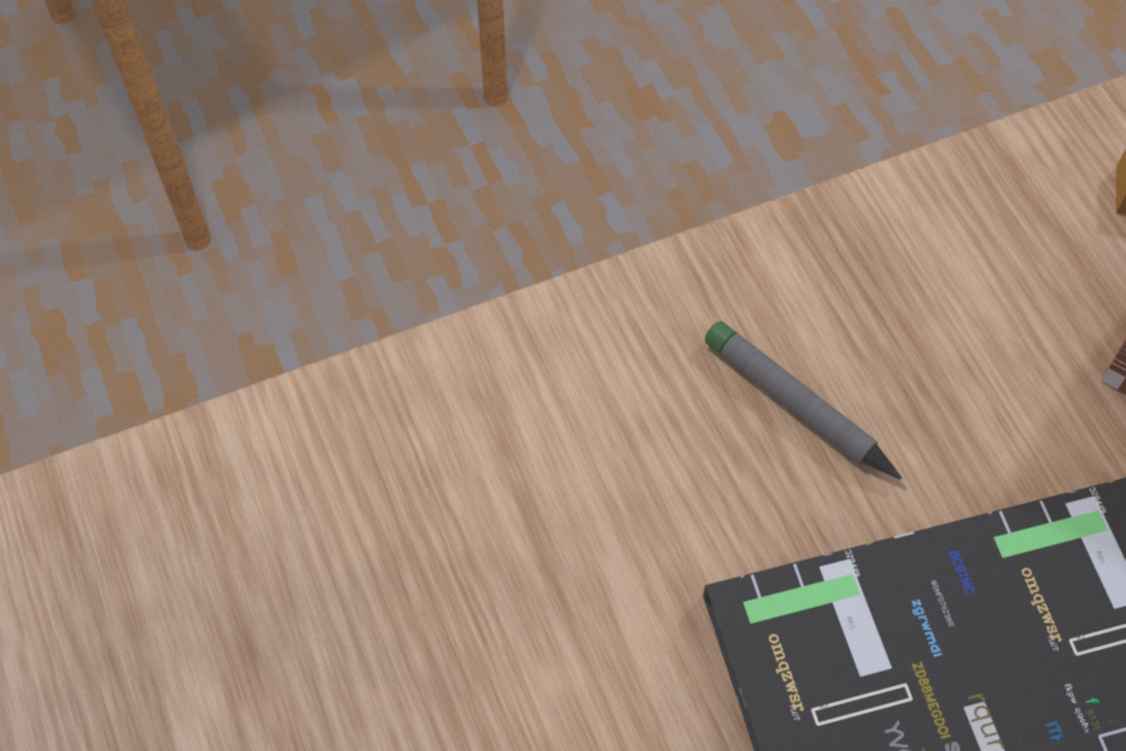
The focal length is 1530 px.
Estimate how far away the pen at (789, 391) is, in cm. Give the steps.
Real size ≈ 8.6 cm
Edges: (709, 329), (901, 478)
Apparent size = √((901 − 709)² + (478 − 329)²) = 243 px
Distance from the camera = focal length × real size / apparent size = 1530 × 8.6 / 243 = 54.1 cm
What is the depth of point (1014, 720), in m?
0.483
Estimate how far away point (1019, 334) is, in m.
0.564
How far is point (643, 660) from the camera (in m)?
0.504
